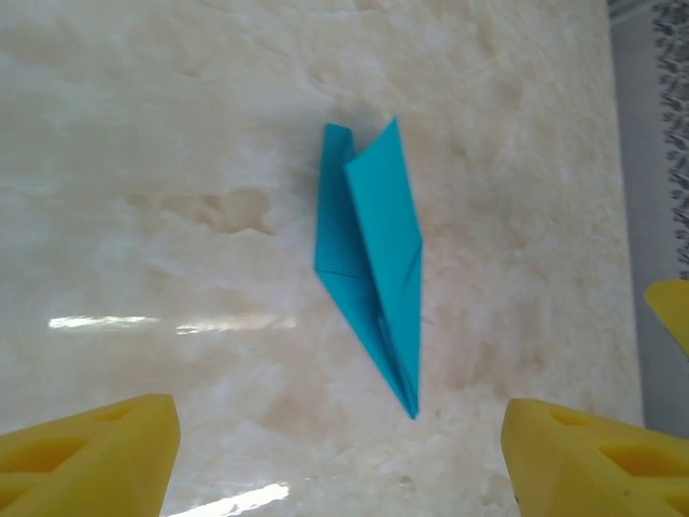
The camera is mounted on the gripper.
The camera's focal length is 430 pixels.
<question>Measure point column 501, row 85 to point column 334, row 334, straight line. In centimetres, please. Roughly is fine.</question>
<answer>31 centimetres.</answer>
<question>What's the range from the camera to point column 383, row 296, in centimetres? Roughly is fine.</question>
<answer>25 centimetres.</answer>
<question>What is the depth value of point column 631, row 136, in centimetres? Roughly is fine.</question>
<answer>63 centimetres.</answer>
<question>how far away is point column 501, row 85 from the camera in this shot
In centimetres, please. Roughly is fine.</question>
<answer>41 centimetres.</answer>
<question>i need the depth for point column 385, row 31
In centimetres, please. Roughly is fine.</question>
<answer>32 centimetres.</answer>
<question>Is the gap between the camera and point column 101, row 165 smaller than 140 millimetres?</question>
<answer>No.</answer>
